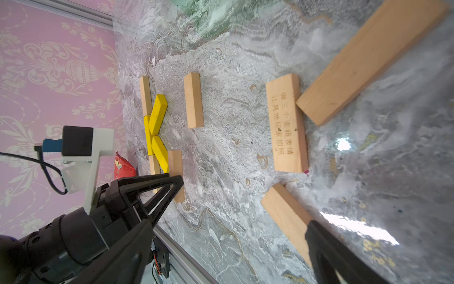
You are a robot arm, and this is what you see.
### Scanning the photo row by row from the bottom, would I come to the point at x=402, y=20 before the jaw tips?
No.

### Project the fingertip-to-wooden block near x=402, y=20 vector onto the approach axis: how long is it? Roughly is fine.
Roughly 4 centimetres.

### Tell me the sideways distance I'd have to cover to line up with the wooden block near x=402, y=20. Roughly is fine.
Right by 9 centimetres.

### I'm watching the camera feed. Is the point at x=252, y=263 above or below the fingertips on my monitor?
Below.

